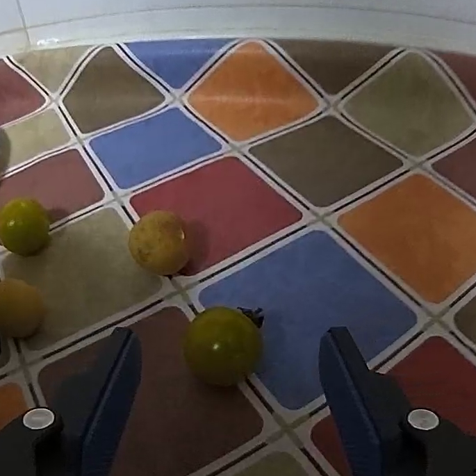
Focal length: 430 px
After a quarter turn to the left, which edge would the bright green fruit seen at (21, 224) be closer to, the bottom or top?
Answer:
bottom
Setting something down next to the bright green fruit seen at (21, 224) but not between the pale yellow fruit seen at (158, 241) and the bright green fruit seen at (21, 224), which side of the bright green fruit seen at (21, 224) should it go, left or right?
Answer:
left
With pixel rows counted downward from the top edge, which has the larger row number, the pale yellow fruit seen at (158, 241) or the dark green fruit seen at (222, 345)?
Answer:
the dark green fruit
